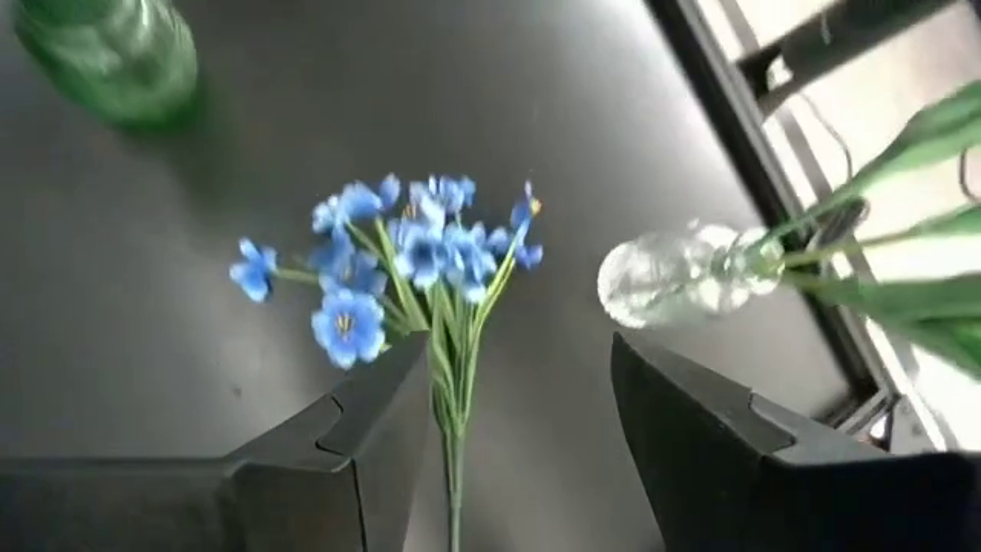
[INFO] the leaf near (x=952, y=292) distance along gripper axis: 36 millimeters
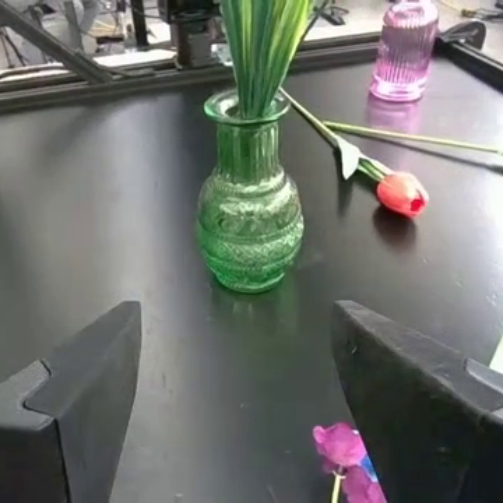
[INFO] the magenta blossom near (x=338, y=440) distance along gripper axis: 60 millimeters
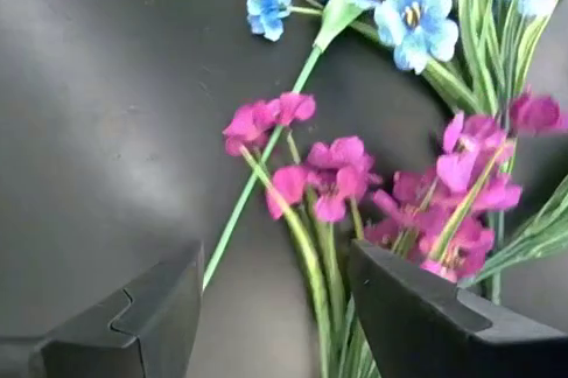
[INFO] the thin green stem near (x=217, y=256) distance along gripper axis: 91 millimeters
